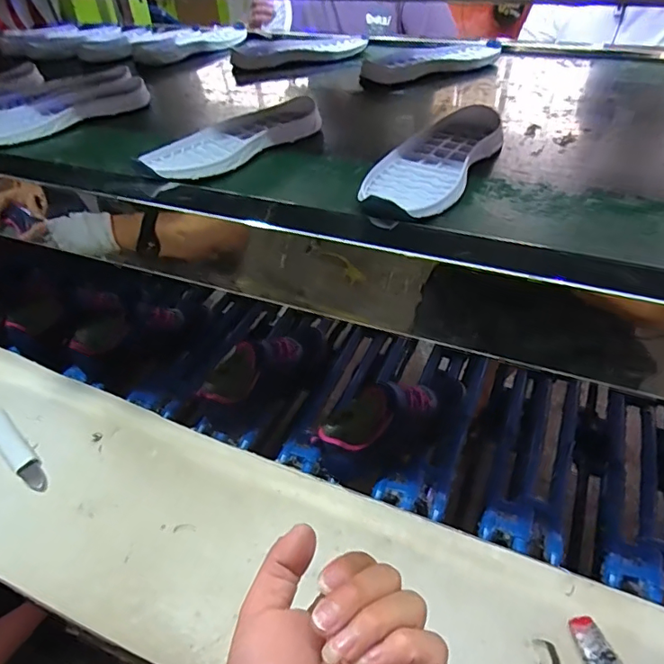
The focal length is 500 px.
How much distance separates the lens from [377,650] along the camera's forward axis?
255 mm

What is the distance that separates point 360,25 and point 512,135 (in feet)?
3.281

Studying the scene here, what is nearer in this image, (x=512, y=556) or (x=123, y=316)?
(x=512, y=556)

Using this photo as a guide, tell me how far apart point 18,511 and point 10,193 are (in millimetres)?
572

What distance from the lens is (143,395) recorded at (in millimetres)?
824

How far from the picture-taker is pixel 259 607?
27.8cm

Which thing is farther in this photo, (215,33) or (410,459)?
(215,33)

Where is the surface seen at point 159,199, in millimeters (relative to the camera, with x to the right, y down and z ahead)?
(-180, -139, 528)

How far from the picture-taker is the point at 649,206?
452mm

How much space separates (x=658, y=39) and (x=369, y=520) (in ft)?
4.128

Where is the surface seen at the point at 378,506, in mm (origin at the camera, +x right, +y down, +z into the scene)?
(52, 196, 565)

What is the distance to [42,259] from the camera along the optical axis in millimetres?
894

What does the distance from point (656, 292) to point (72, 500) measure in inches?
24.81

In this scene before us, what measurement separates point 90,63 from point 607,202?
894 millimetres

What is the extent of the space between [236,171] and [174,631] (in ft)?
1.558

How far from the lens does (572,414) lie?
71.9cm

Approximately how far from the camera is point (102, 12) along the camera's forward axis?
4.055ft

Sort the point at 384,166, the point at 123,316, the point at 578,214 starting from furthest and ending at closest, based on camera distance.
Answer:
1. the point at 123,316
2. the point at 384,166
3. the point at 578,214

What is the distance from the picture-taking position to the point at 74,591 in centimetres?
51.6

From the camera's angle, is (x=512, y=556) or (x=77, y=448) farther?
(x=77, y=448)

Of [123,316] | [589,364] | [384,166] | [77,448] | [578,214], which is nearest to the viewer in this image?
[589,364]

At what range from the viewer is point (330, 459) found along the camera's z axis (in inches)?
26.90

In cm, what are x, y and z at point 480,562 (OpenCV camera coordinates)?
(15.2, 23.8, 51.9)
